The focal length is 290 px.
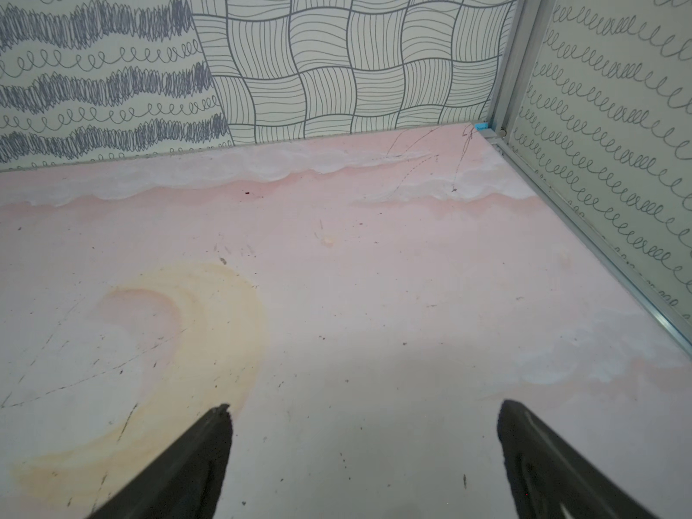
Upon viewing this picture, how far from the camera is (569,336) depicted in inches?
7.51

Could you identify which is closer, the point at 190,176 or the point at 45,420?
the point at 45,420

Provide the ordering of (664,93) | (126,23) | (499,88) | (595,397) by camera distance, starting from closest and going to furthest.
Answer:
(595,397), (664,93), (126,23), (499,88)

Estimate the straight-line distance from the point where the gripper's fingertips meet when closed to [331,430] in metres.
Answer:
0.082

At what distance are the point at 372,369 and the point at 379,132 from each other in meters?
0.304

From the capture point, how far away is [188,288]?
0.237 m

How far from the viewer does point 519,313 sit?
20.5 centimetres

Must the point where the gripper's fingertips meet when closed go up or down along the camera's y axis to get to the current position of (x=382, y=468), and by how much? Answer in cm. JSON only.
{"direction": "down", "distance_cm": 5.3}

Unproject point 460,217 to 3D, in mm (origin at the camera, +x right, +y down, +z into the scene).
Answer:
(111, -38, 274)

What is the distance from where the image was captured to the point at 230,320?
216 mm

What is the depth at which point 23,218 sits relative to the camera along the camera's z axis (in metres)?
0.306

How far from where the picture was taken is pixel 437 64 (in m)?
0.380

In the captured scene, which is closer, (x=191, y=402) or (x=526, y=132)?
(x=191, y=402)

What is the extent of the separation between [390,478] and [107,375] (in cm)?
18.4

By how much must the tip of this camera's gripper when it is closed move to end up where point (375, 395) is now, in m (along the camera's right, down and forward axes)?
(0.012, 0.027, 0.080)

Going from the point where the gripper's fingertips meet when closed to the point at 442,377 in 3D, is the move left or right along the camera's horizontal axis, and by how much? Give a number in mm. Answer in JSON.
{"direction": "right", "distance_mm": 54}

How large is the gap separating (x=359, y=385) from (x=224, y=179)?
262mm

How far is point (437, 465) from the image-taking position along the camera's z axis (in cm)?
15.2

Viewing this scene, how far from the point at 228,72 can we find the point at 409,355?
36.6 centimetres

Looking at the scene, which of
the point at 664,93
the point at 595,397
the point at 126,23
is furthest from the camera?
the point at 126,23

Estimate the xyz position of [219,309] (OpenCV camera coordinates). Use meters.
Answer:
(-0.094, 0.035, 0.222)

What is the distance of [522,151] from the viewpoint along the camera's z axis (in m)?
0.419

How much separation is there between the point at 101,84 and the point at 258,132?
175mm

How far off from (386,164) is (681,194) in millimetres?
266

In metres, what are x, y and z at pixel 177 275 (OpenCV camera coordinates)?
(-0.137, 0.012, 0.246)

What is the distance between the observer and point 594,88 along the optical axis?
0.292 metres

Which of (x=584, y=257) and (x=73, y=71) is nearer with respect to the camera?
(x=584, y=257)
